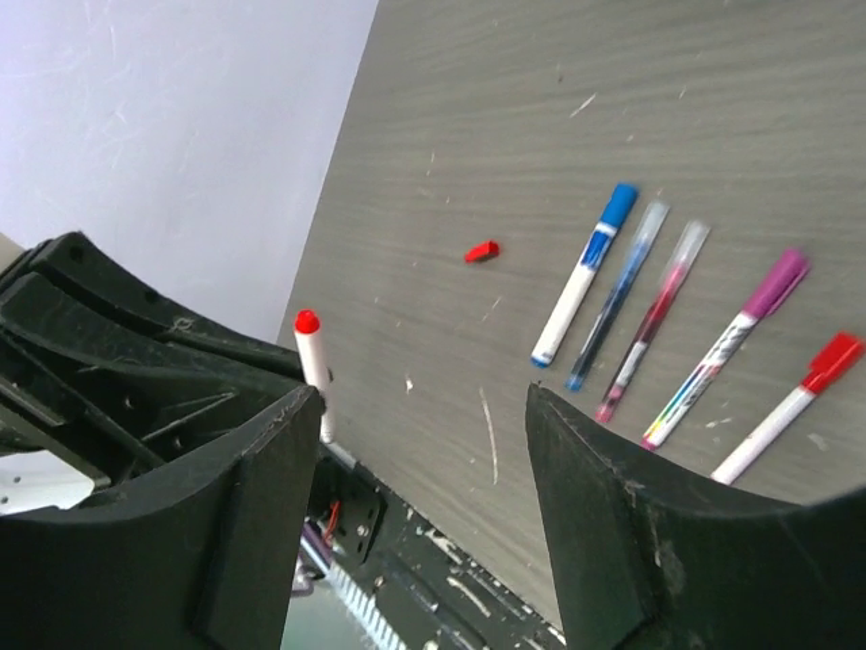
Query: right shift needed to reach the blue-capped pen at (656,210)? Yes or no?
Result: yes
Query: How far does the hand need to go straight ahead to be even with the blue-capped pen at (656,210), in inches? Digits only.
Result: 8.1
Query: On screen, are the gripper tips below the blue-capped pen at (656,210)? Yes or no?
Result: yes
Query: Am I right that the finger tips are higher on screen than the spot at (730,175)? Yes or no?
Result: no
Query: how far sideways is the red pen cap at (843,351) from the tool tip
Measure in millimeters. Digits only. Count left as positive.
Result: -206
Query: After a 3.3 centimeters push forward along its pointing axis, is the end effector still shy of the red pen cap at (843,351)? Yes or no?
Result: yes
